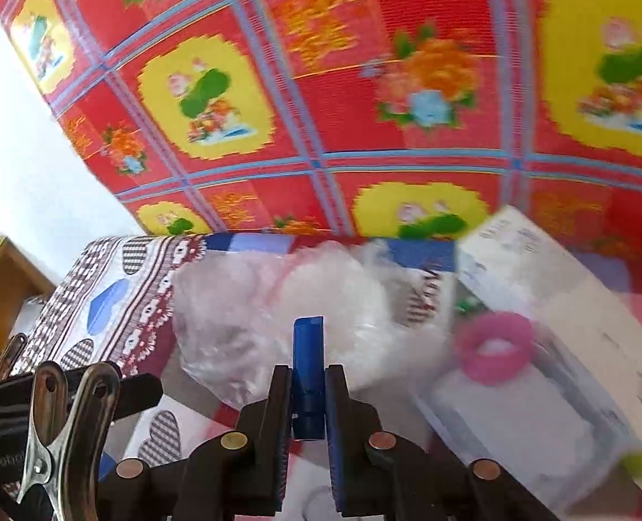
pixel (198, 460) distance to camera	0.06 metres
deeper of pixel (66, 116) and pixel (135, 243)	pixel (135, 243)
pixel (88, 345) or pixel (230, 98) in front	pixel (230, 98)
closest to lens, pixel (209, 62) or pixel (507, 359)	pixel (507, 359)
